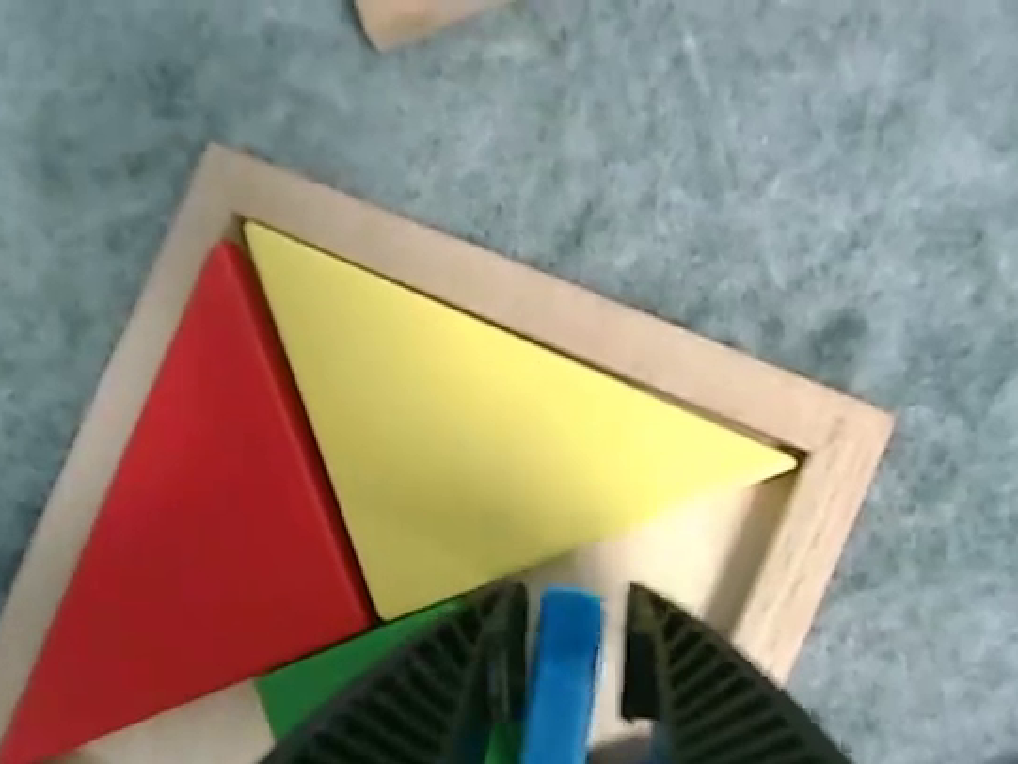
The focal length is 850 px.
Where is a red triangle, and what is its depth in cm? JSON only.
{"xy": [217, 574], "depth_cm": 13.5}
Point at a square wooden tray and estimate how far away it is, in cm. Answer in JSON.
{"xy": [747, 556], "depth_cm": 13.5}
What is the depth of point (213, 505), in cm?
13.6
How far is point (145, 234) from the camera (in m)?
0.15
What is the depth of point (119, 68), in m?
0.15
